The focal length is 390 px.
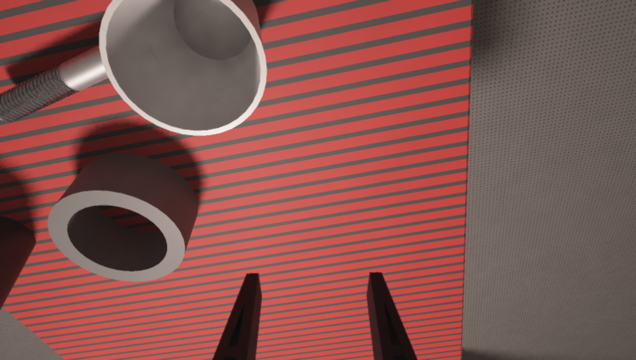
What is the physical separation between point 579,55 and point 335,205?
919 millimetres

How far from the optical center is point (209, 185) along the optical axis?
34.3cm

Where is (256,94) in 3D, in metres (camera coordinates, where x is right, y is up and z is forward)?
(-0.032, 0.045, 0.207)

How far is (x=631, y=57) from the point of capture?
962 mm

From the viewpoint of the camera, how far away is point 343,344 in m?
0.507

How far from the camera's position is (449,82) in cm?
28.8

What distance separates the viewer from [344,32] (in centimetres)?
26.5

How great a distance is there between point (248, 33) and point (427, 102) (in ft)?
0.456

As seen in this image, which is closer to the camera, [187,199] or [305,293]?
[187,199]

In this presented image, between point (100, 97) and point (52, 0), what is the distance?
0.068 meters

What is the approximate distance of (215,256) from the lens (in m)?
0.400

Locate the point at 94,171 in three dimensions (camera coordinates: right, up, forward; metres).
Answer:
(-0.172, 0.007, 0.304)

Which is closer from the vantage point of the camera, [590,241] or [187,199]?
[187,199]

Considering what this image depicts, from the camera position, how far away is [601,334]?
1.735m

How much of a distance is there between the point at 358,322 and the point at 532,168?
36.52 inches

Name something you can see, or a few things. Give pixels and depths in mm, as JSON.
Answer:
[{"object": "bolt", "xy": [52, 85], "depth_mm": 254}, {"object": "cup", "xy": [185, 61], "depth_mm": 256}]

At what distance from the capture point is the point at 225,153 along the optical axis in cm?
32.3

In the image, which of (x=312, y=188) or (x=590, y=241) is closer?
(x=312, y=188)
